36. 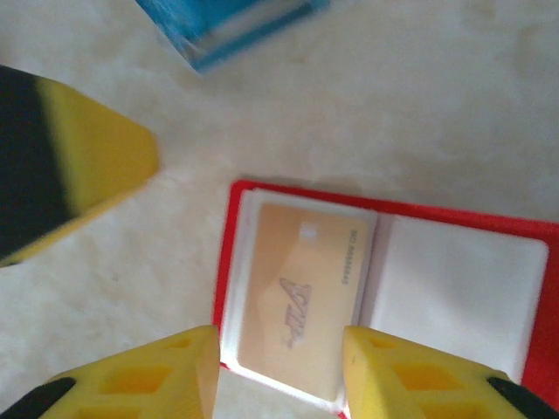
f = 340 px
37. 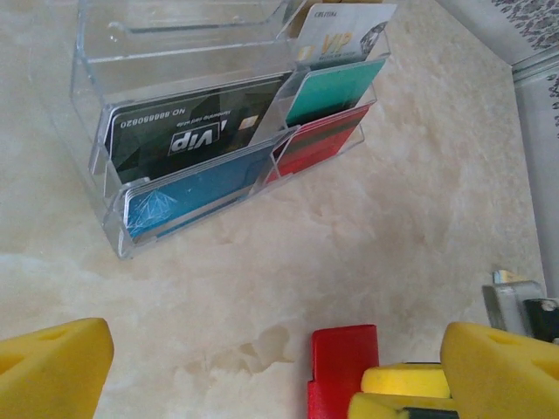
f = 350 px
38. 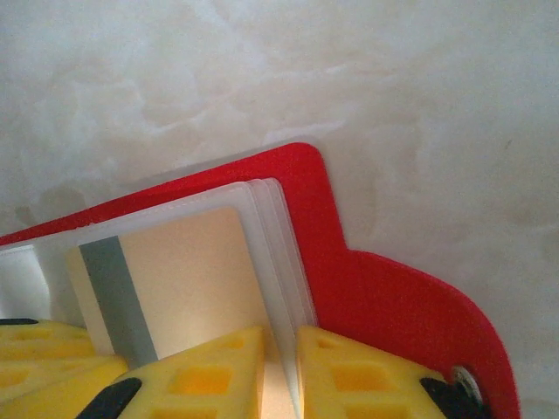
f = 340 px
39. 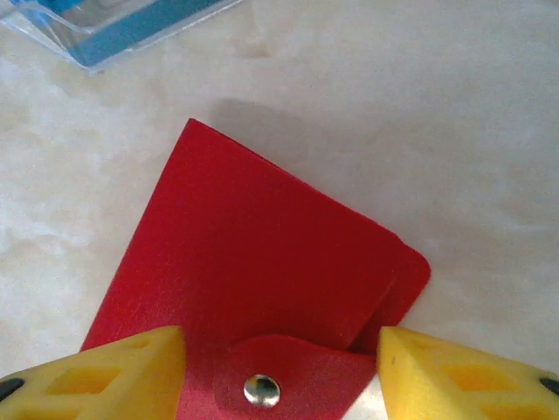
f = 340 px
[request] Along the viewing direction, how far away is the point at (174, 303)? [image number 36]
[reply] about 21.3 centimeters
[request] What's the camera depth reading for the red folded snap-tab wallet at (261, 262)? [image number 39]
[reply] about 9.4 centimeters
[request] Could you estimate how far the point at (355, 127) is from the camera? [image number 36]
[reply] about 17.0 centimeters
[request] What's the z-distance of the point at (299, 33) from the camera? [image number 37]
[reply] about 17.3 centimeters
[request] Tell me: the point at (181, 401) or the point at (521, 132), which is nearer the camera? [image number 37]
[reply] the point at (181, 401)
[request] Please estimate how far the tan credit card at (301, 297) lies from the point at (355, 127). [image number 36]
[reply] about 8.8 centimeters
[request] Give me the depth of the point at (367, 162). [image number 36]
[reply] about 16.7 centimeters
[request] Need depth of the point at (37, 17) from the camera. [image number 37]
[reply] about 17.3 centimeters
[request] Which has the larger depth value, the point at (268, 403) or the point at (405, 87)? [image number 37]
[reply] the point at (405, 87)
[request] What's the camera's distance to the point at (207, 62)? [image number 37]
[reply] about 22.7 centimeters
